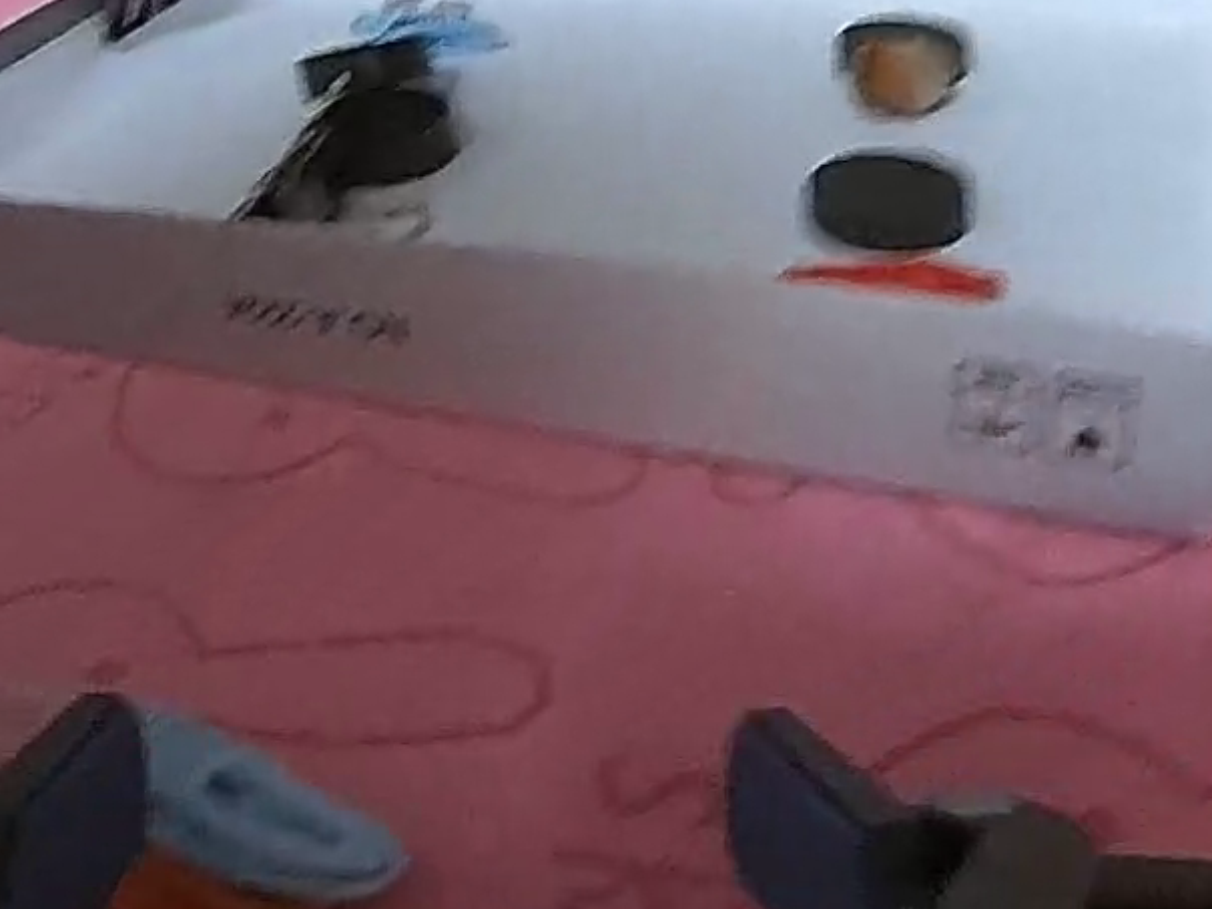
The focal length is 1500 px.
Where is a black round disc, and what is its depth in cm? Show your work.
Position in the image: (871, 197)
Edges: (807, 202), (968, 202)
Apparent span = 968 - 807 = 161 px
Physical span ≈ 3.2 cm
Depth = focal length × physical span / apparent span = 1500 × 3.2 / 161 = 29.8 cm
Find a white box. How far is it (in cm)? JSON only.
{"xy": [592, 279], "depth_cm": 22.3}
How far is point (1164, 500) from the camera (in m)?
0.20
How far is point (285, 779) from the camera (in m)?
0.18
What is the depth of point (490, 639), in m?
0.21
